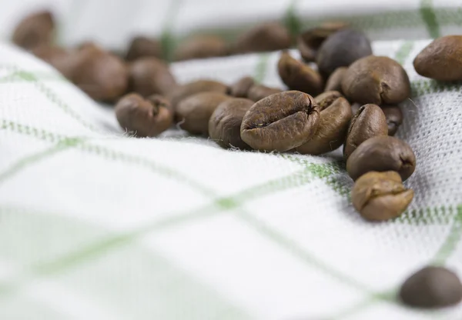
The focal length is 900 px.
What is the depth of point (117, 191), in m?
0.107
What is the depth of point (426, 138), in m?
0.126
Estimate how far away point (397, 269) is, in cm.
10.6
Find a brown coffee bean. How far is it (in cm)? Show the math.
Location: (280, 121)
Edge pixels: (241, 136), (317, 108)
Apparent size = sqrt((317 - 241)^2 + (136 - 108)^2) = 81 px
Physical size ≈ 1.1 cm
Distance from the camera = focal length * physical size / apparent size = 900 * 1.1 / 81 = 12.2 cm
